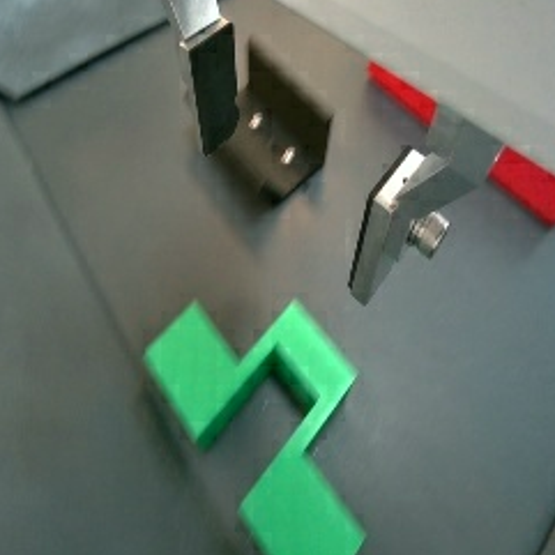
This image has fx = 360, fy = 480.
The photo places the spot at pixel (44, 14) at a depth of 15.3 inches.
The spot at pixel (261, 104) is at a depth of 15.5 inches.
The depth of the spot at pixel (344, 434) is 10.3 inches.
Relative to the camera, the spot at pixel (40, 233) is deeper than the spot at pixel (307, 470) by 2.7 inches.
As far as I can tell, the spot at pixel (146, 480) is 8.5 inches from the camera.
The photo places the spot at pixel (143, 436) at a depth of 9.2 inches.
